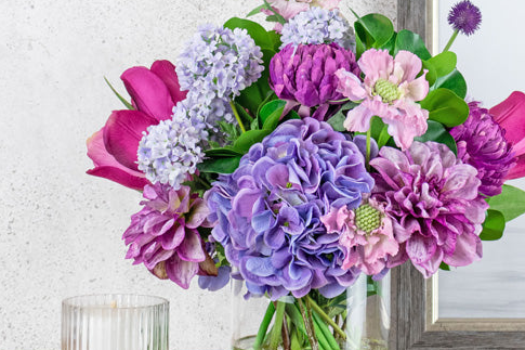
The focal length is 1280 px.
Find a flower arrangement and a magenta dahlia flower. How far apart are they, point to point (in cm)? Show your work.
Flower arrangement: pixel (315, 166), depth ≈ 103.0 cm
Magenta dahlia flower: pixel (431, 205), depth ≈ 102.1 cm
Difference in the image plane ≈ 9.8 cm
Depth difference = 103.0 - 102.1 = 0.9 cm
Total distance = sqrt(difference in the image plane^2 + depth difference^2) = sqrt(9.8^2 + 0.9^2) = 9.8 cm
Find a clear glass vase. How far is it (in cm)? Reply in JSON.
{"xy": [312, 349], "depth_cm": 109.4}
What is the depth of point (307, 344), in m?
1.098
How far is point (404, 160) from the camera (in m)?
1.038
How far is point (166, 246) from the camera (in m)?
1.082
